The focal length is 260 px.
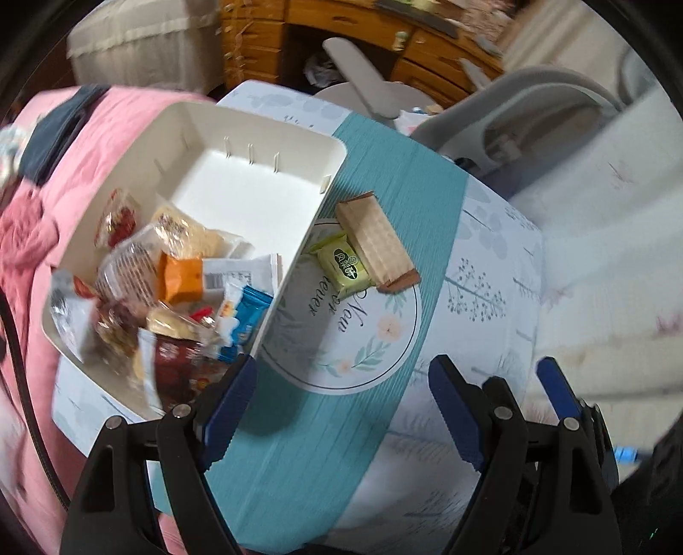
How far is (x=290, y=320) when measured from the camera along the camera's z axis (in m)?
0.281

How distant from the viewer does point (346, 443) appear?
0.262 metres

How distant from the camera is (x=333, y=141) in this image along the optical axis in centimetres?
24.2

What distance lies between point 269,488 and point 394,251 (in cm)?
32.0

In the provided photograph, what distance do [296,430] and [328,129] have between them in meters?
0.414

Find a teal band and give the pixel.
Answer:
(397,171)

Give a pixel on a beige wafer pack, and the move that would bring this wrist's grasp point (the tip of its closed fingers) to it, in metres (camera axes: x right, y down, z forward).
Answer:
[376,243], offset (0.043, -0.089, 0.175)

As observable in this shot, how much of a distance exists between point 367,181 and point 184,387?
0.326 meters

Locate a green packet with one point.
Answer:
(342, 265)

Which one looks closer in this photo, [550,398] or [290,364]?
[550,398]

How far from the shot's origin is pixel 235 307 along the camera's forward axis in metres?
0.221

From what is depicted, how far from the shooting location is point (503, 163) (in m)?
0.489

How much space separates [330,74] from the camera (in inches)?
40.03

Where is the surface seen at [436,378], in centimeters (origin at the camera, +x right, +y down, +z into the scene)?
(4.1, 3.8, 10.3)

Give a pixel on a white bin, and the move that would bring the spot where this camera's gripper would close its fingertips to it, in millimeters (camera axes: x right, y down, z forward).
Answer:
(265, 124), offset (-83, -220, 114)

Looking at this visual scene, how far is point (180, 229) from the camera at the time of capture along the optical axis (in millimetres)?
238

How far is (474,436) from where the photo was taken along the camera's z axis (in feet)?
0.216

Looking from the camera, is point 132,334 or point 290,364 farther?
point 290,364

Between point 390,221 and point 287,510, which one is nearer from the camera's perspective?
point 287,510

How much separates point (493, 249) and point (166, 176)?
19.77 inches

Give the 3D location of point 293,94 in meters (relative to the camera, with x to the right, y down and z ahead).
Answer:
(-0.081, -0.340, 0.361)
